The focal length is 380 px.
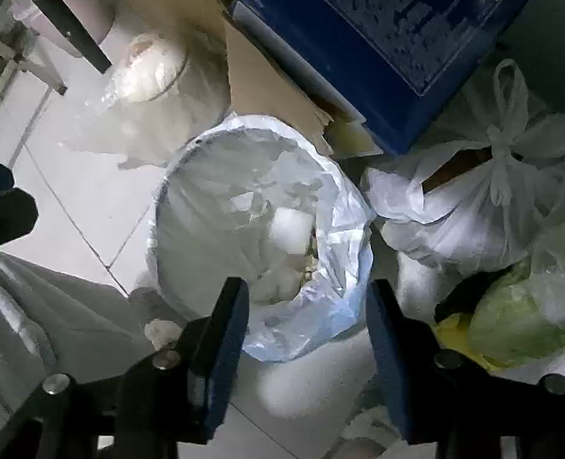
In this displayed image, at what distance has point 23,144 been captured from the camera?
0.973m

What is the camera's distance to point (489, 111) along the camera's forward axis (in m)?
0.321

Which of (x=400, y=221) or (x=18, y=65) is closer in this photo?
(x=400, y=221)

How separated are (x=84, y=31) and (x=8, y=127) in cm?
70.9

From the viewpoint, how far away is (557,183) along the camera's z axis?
0.982 ft

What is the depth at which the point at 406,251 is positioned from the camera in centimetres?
41.4

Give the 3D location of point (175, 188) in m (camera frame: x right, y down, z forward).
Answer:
(-0.129, -0.047, 0.440)

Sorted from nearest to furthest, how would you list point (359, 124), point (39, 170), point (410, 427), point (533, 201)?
point (410, 427) < point (359, 124) < point (533, 201) < point (39, 170)

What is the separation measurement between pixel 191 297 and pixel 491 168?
13.48 inches

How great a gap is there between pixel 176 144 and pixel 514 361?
65.4 centimetres

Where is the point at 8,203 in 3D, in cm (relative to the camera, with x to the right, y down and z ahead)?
(-10.4, -0.6, 11.5)

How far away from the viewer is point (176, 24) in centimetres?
65.6

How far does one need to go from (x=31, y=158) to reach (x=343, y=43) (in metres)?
1.065

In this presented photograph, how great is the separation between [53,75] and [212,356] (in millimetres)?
1189

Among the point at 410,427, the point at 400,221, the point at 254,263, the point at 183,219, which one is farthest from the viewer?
the point at 254,263

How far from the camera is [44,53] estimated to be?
104.8cm

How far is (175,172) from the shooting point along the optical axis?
426mm

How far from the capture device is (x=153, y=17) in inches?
27.17

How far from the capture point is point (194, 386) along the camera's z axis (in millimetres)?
77

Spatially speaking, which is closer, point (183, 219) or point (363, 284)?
point (363, 284)

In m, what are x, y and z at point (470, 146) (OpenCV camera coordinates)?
(0.180, -0.076, 0.323)

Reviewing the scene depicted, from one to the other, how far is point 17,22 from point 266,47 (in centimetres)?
150.0
